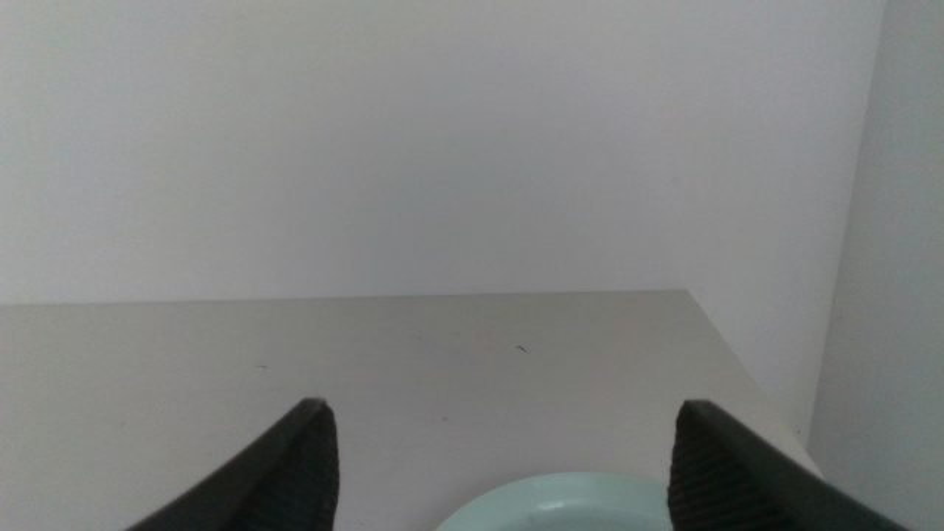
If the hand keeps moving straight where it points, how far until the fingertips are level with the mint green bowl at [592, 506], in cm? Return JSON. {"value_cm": 19.7}
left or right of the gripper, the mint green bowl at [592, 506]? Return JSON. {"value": "right"}
